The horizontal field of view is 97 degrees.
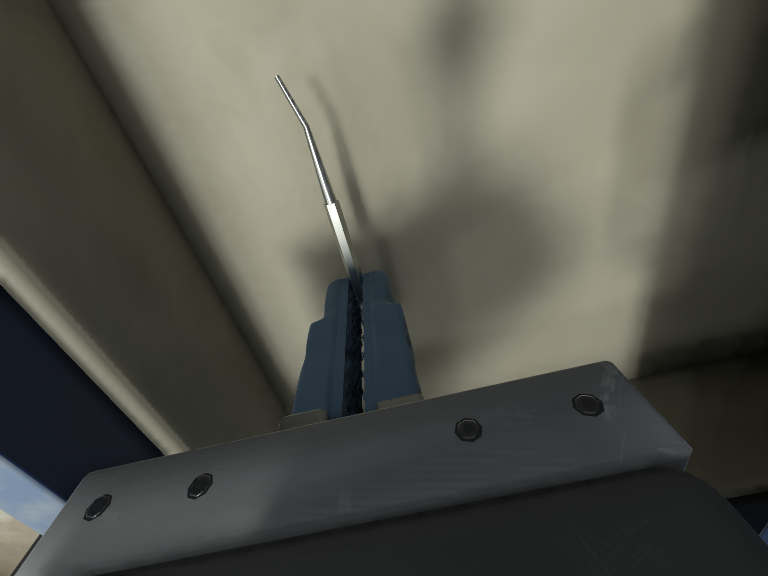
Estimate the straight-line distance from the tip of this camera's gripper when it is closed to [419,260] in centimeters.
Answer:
4.4

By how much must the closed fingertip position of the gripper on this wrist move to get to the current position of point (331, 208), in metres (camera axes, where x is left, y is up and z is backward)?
(0.010, 0.032, 0.026)

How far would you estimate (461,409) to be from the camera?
0.208ft

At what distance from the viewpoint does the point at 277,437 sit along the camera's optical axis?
0.223ft

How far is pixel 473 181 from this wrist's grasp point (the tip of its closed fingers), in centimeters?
7.5

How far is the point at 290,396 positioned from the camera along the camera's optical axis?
228 millimetres

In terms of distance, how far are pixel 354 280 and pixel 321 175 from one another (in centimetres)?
4.5

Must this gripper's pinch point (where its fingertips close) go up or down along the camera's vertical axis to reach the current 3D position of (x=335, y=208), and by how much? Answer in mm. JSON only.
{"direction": "up", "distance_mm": 33}

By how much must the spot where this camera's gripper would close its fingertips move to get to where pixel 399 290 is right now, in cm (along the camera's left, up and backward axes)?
(-1.9, 0.1, -3.6)

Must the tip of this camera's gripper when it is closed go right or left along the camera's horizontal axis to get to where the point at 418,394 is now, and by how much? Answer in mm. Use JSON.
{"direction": "right", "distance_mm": 19}

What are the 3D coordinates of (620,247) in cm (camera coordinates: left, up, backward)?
(-12.9, 2.2, -18.5)

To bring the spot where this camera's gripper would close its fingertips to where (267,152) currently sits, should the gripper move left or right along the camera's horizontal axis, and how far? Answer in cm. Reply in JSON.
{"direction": "left", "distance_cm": 4.2}

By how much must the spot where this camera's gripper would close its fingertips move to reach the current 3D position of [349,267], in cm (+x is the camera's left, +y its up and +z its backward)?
(0.4, 1.1, 1.3)

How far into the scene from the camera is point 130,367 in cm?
11.8

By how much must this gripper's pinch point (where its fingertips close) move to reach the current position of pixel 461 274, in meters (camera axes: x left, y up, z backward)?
(-0.053, 0.010, -0.034)

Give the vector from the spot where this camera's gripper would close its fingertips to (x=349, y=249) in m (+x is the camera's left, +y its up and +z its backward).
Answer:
(0.004, 0.018, 0.017)

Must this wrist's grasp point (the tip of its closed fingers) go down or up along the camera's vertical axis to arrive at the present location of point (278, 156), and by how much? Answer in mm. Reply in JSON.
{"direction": "up", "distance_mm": 61}

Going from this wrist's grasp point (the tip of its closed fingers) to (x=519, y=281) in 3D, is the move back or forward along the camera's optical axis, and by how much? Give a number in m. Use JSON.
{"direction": "forward", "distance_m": 0.038}
